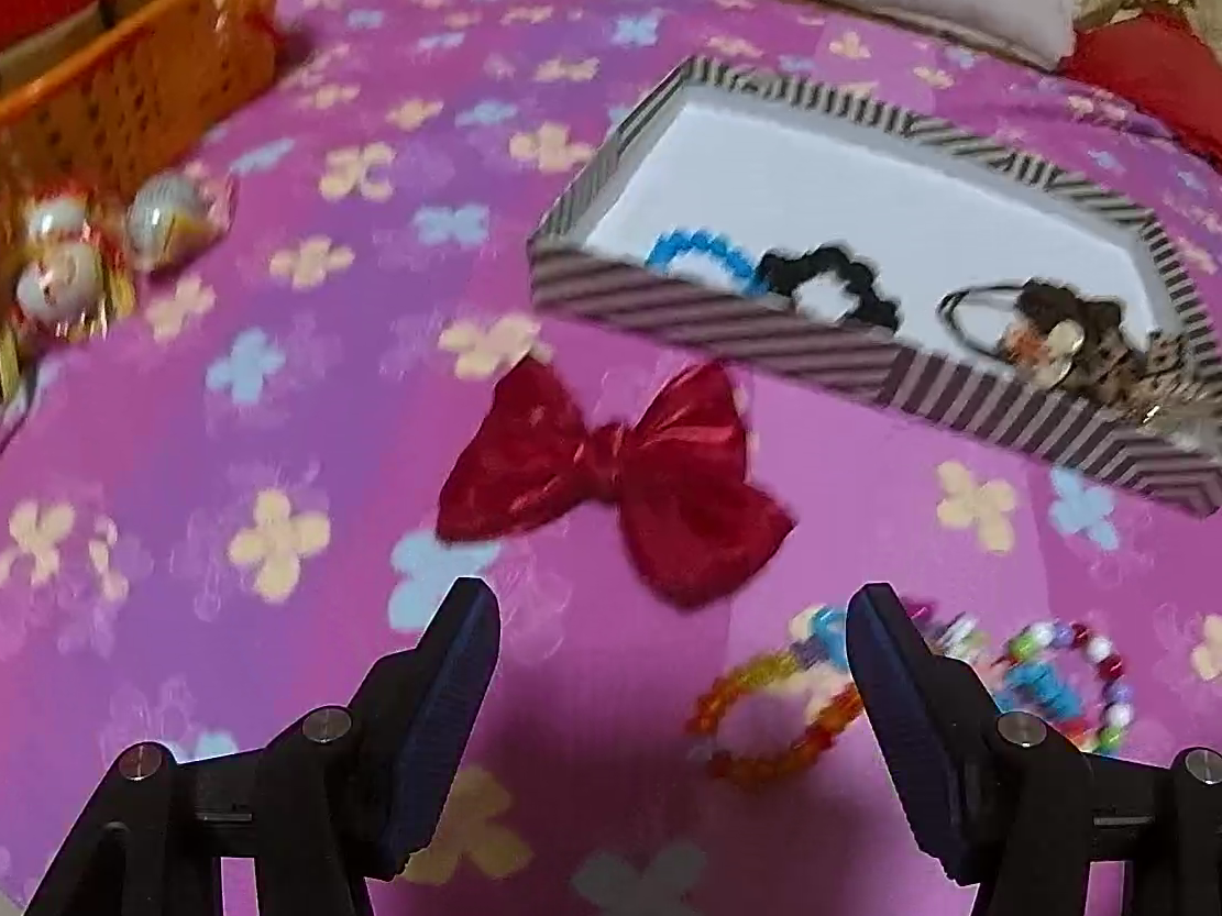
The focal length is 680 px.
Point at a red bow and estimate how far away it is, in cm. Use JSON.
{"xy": [700, 530], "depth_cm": 19.9}
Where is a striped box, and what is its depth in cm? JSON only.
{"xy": [852, 362], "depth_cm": 24.5}
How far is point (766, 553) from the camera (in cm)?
19.7
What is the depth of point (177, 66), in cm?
31.4
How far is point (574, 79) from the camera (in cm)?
43.1
